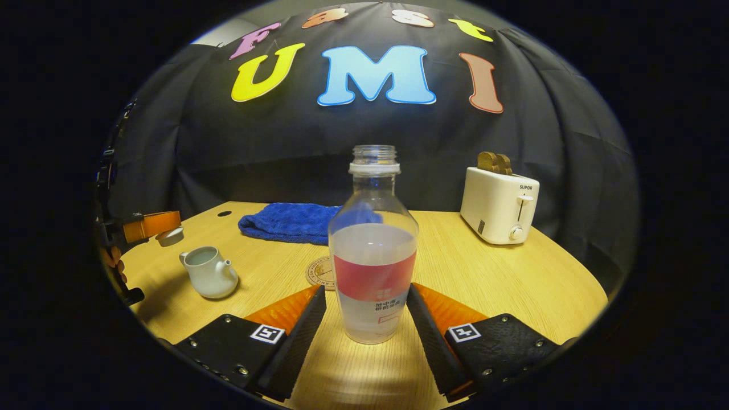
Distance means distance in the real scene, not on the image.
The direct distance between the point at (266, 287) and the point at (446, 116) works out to 0.62 m.
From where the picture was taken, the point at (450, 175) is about 0.50 m away.
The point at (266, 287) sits 0.21 m from the camera.
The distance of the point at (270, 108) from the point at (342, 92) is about 0.27 m.
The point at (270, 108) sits 0.50 m from the camera.
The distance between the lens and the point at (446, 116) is 0.44 m.
